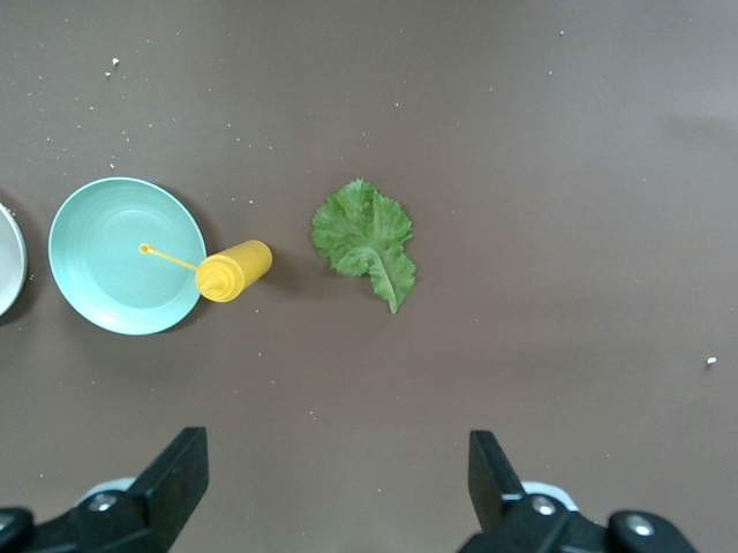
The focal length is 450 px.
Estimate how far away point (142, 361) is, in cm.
60.3
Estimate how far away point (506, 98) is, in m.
0.533
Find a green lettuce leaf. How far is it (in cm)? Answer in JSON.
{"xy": [362, 227], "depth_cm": 55.6}
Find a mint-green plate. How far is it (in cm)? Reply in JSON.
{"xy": [127, 290], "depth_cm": 57.9}
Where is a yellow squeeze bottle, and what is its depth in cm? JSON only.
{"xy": [232, 270], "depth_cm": 42.9}
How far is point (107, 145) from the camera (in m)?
0.548
